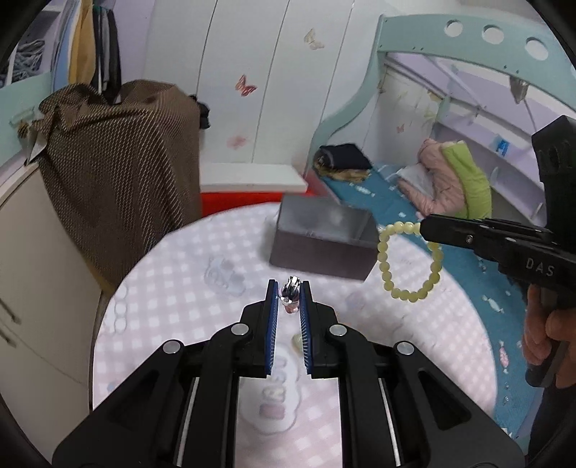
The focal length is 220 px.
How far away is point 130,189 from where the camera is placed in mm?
501

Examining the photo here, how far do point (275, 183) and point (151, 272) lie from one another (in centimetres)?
101.3

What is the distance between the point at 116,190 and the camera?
1.604 ft

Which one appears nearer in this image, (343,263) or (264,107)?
(343,263)

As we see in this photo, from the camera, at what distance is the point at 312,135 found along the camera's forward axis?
4.509 ft

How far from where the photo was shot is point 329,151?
127.1 centimetres

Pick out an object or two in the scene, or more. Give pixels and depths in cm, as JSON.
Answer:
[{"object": "grey box", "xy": [324, 239], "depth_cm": 26.5}, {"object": "small pink charm", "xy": [289, 296], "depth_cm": 12.9}]

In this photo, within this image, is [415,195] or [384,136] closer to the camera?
[415,195]

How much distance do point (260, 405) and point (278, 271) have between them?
0.574 feet

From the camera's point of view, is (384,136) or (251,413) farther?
(384,136)

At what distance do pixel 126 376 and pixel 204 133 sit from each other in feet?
4.275

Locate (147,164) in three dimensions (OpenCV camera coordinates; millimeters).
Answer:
(-365, -173, 468)

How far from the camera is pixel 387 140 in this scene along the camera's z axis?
153.4 centimetres

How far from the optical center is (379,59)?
1.061 m

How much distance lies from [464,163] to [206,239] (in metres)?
1.497

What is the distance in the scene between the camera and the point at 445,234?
123 millimetres

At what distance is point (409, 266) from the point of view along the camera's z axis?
0.354 meters

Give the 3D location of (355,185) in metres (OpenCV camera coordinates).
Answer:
(0.412, -0.285, 1.302)
